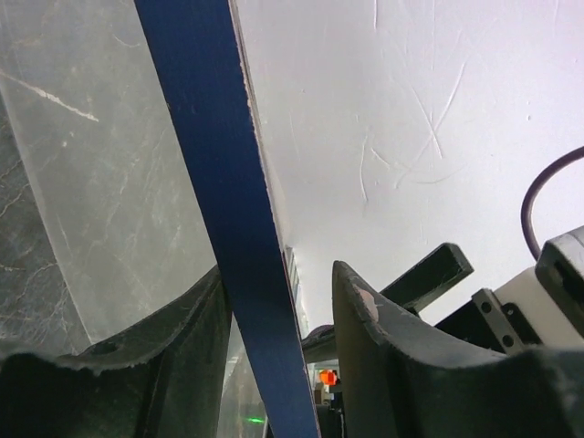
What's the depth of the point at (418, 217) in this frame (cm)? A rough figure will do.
It's 64 centimeters away.
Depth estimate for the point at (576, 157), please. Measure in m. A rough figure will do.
The depth is 0.57 meters.
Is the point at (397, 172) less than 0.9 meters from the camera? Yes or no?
Yes.
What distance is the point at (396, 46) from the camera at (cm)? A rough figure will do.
Its depth is about 51 centimeters.
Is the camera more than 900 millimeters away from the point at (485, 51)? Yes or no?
No.
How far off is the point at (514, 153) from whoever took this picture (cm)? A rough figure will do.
The point at (514, 153) sits about 57 centimeters away.
